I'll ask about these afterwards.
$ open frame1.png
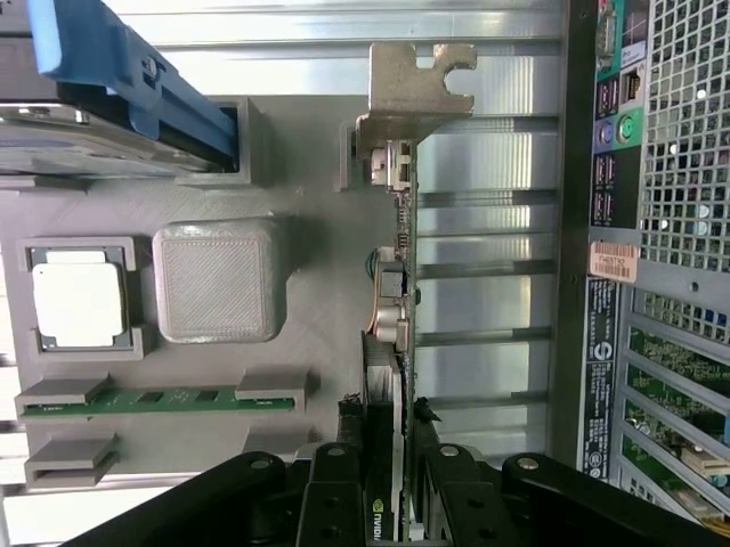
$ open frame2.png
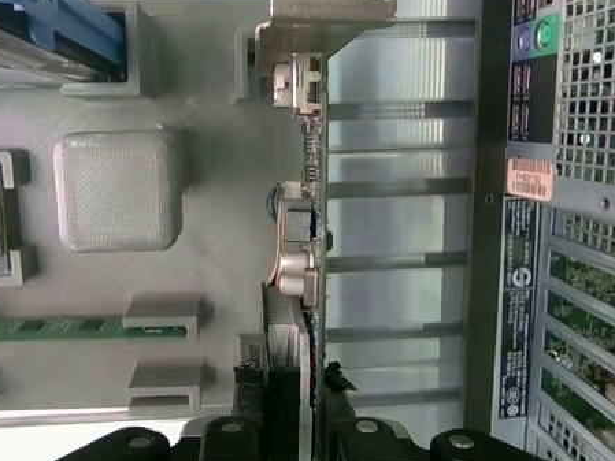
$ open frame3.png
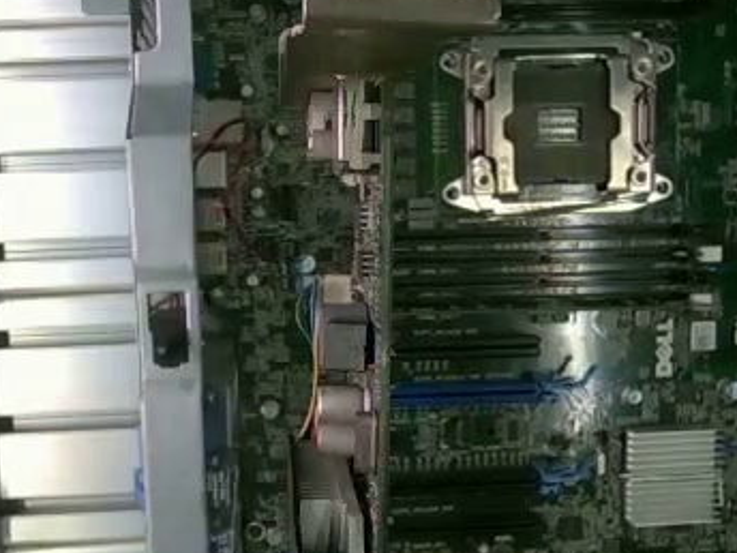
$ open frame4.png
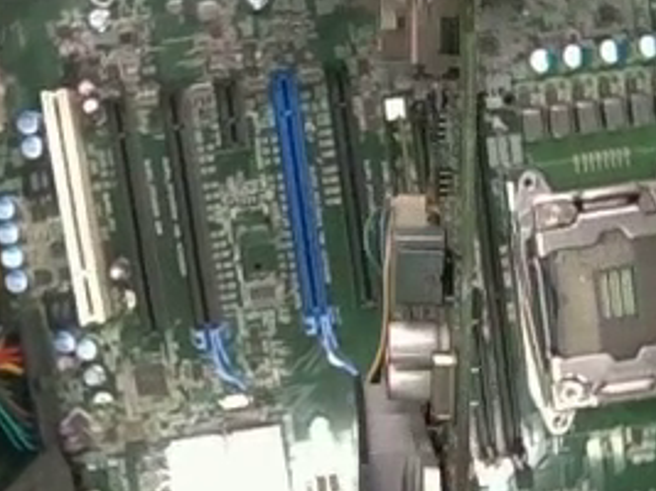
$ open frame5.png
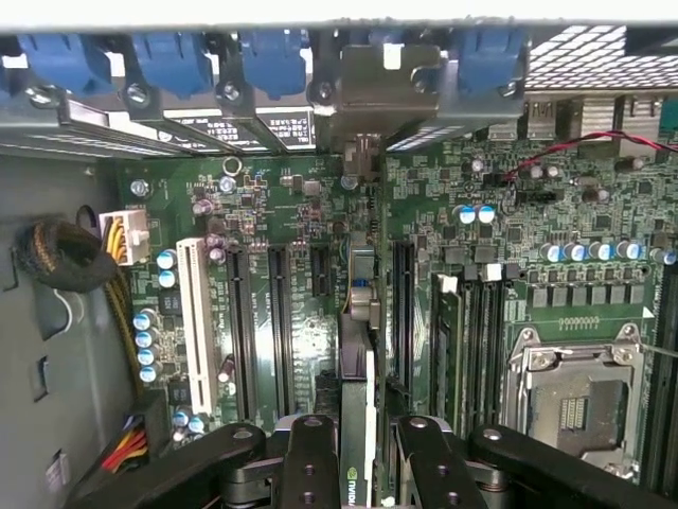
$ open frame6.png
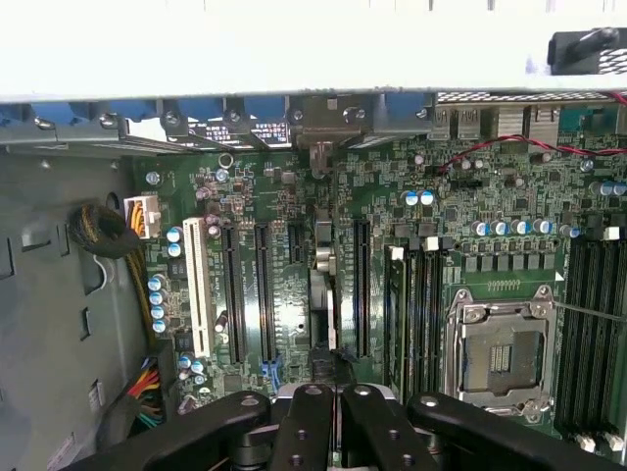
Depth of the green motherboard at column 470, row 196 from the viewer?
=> ~24.2 cm
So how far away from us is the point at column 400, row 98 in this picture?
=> ~11.4 cm
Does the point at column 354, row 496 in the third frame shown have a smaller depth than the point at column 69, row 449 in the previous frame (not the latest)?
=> yes
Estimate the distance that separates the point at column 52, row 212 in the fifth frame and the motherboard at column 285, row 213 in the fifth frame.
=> ~9.5 cm
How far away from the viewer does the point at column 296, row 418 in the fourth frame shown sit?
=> ~37.3 cm
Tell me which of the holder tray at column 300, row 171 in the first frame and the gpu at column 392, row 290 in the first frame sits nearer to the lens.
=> the gpu
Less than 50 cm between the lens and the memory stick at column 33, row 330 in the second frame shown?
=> yes
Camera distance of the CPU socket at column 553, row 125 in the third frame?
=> ~37.7 cm
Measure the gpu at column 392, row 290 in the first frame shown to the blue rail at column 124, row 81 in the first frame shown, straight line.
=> ~8.8 cm
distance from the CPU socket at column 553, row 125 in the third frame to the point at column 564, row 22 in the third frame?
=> ~4.4 cm
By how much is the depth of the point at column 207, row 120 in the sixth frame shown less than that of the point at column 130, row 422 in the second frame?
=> 17.1 cm
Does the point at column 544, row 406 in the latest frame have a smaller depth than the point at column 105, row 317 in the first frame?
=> no
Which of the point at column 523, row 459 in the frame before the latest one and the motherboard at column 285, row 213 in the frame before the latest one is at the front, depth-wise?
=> the point at column 523, row 459 in the frame before the latest one
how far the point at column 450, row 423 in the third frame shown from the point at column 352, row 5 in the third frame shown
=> ~29.0 cm
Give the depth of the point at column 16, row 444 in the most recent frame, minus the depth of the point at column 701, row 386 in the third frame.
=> -25.5 cm
